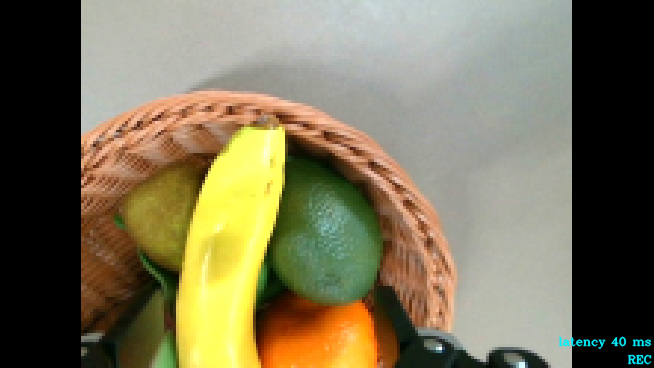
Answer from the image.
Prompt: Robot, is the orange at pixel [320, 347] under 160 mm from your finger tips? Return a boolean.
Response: true

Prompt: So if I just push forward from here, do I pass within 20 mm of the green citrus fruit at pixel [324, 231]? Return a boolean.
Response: false

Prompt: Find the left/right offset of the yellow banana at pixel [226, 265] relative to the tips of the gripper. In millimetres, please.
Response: left by 19 mm

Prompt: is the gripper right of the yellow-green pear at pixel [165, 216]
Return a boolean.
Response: true

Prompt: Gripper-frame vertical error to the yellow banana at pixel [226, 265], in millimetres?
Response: up by 11 mm

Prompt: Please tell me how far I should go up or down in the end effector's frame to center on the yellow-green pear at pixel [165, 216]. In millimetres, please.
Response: up by 25 mm

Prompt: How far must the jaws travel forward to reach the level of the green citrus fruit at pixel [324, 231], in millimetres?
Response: approx. 27 mm

